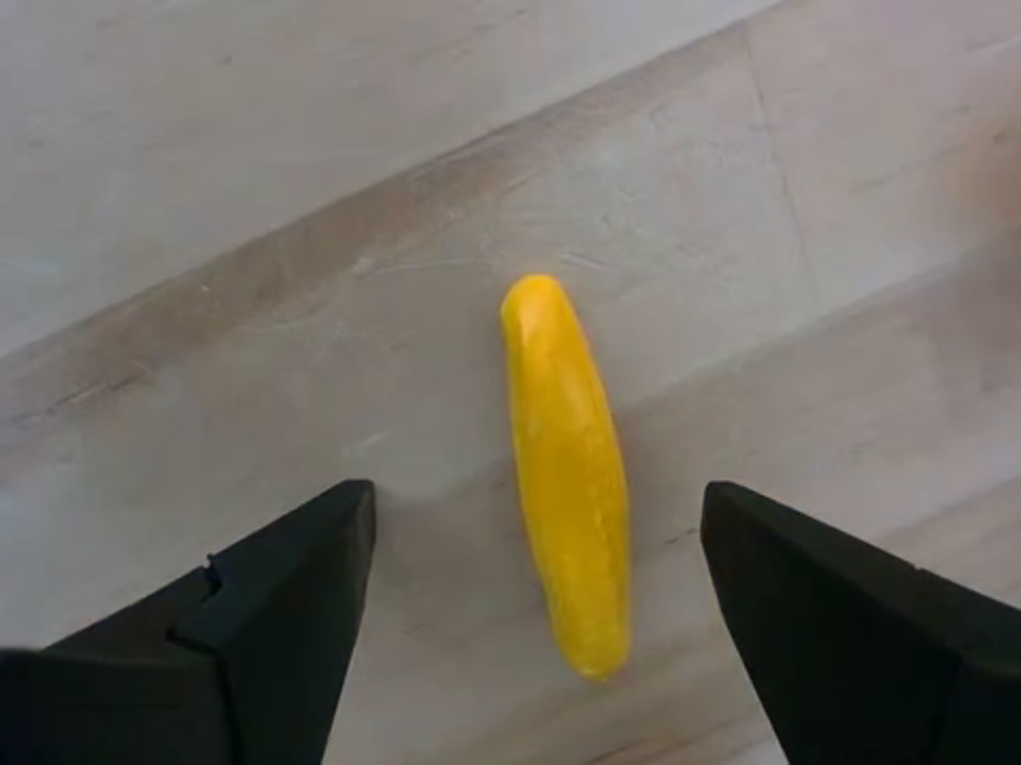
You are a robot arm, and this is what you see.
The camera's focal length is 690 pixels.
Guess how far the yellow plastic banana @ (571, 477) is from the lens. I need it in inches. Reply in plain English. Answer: The distance from the camera to the yellow plastic banana @ (571, 477) is 4.1 in.
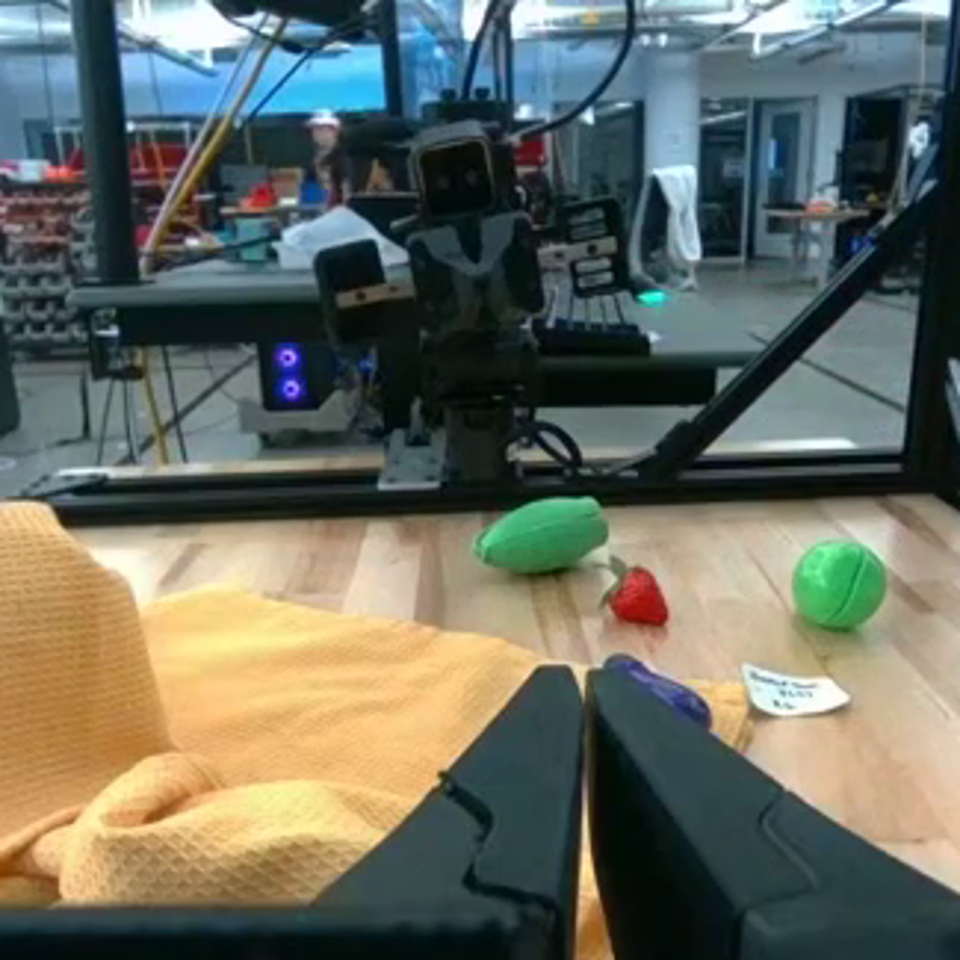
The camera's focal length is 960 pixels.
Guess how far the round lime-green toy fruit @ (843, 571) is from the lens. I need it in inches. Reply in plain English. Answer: The distance from the camera to the round lime-green toy fruit @ (843, 571) is 23.0 in.
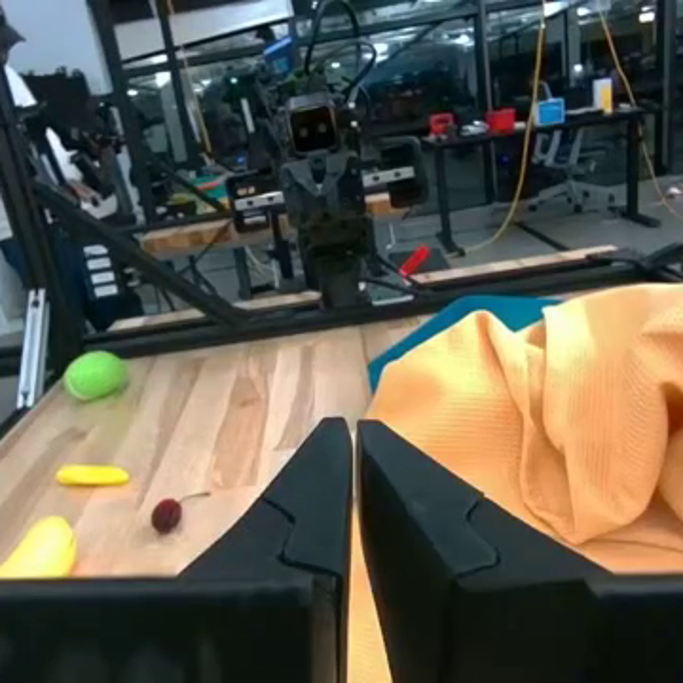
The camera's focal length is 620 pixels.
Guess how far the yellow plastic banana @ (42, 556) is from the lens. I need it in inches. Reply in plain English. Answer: The distance from the camera to the yellow plastic banana @ (42, 556) is 15.1 in.
